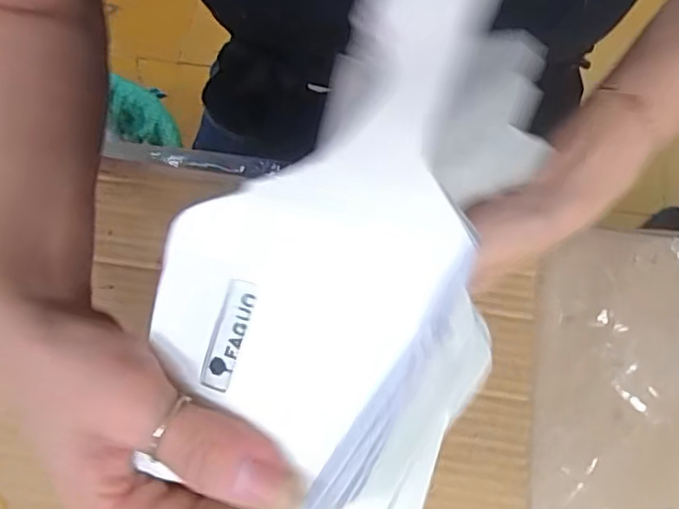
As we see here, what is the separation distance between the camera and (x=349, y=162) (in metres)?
0.201

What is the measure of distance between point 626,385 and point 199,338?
0.761 feet

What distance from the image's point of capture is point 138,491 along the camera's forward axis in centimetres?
20.2

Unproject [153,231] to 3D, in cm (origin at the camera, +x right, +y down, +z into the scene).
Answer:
(-10.4, -1.4, 34.9)

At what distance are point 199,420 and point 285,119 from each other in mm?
277

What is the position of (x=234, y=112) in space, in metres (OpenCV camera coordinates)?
(-0.075, -0.105, 0.445)

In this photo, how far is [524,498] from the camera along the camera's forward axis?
302mm

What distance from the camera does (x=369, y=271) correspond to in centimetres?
18.9

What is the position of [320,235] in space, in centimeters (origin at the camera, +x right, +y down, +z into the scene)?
(-0.6, -0.6, 19.8)

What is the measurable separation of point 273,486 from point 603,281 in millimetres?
236

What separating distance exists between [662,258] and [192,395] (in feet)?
0.896

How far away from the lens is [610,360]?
32.2cm

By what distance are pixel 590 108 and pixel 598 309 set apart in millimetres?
109

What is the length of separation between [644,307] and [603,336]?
30 millimetres

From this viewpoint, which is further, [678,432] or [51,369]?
[678,432]

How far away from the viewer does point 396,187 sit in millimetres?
192

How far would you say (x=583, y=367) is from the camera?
0.320 meters

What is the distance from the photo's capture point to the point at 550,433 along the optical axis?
1.014 ft

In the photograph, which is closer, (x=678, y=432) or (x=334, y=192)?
(x=334, y=192)

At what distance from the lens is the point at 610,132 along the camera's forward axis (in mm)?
303
